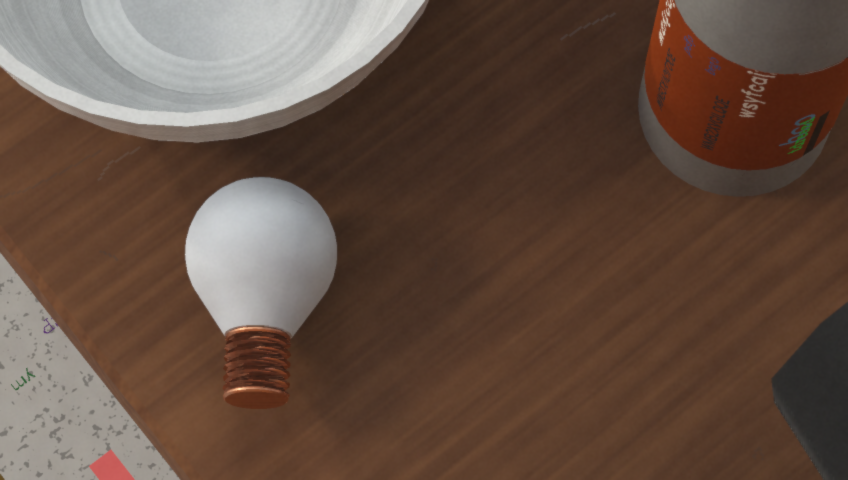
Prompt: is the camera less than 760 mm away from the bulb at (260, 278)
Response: yes

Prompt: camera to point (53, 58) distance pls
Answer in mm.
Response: around 436 mm

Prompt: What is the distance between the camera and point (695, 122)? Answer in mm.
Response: around 415 mm

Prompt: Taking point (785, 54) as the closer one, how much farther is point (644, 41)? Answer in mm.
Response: around 79 mm

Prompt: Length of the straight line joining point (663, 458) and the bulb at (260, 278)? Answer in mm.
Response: around 94 mm

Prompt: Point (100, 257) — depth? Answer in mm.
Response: around 436 mm

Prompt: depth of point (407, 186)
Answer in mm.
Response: around 442 mm

